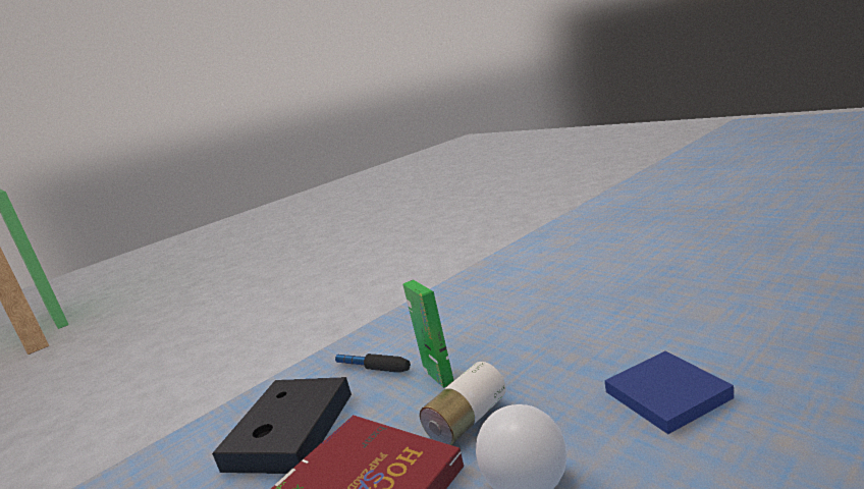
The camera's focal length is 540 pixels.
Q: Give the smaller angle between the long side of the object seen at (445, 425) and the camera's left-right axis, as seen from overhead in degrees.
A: 47°
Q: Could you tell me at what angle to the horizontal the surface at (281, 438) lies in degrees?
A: 0°
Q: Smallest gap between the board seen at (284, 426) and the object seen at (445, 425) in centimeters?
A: 6.6 cm
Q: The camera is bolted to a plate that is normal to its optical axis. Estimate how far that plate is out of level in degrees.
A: 72°
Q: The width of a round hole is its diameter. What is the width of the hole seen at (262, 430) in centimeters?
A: 1.3 cm
